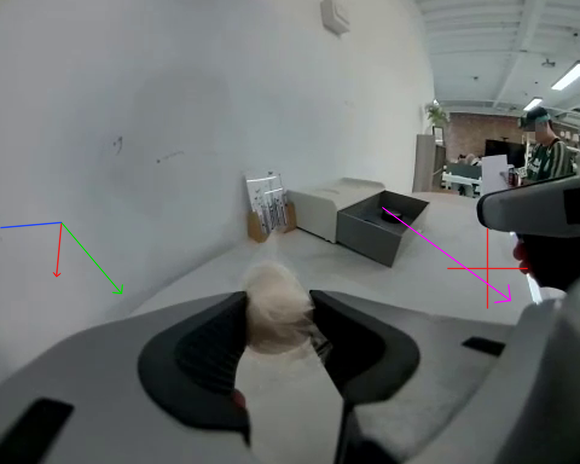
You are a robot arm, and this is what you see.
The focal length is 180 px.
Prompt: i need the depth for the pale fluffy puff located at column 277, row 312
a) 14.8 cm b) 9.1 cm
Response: b

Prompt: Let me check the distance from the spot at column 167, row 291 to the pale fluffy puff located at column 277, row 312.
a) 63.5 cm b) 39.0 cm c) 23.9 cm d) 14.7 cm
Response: c

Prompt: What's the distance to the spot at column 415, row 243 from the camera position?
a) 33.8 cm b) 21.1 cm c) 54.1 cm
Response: a

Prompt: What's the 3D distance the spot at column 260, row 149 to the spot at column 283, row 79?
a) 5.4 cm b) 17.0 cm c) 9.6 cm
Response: b

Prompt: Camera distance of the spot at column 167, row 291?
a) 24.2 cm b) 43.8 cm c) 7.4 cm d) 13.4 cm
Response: a

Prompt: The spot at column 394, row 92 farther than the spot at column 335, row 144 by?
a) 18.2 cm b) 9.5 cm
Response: a

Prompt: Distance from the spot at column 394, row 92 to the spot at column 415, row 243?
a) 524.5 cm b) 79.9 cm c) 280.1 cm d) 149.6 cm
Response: b

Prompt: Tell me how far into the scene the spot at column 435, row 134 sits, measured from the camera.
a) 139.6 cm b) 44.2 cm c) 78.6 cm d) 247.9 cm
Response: a

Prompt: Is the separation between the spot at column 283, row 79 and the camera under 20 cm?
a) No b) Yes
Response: a

